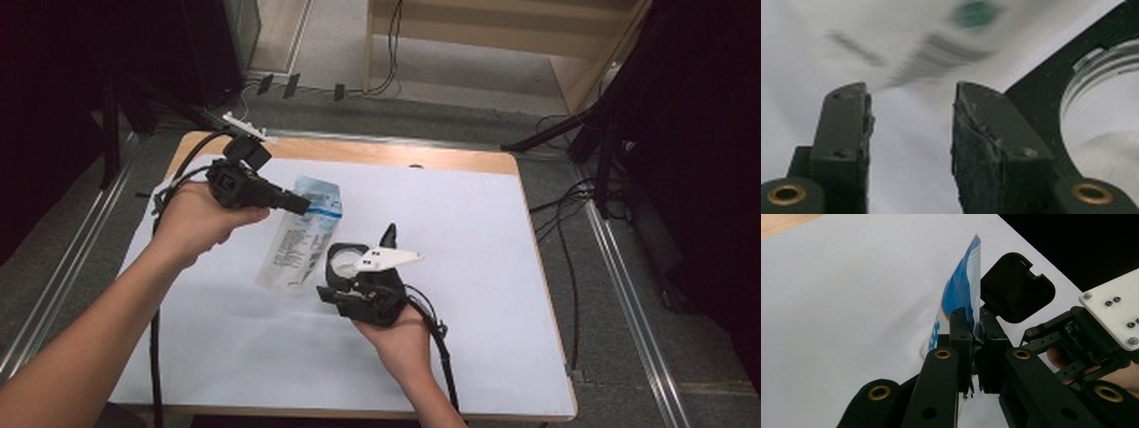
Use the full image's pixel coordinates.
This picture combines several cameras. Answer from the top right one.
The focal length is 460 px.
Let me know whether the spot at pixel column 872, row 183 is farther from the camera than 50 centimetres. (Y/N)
N
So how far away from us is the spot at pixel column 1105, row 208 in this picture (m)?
0.073 metres
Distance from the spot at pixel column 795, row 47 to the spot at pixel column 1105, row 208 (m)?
0.229 metres
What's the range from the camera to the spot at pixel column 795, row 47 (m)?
0.264 metres
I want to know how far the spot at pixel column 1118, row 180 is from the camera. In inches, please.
7.4 inches
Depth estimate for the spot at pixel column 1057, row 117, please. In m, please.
0.099 metres
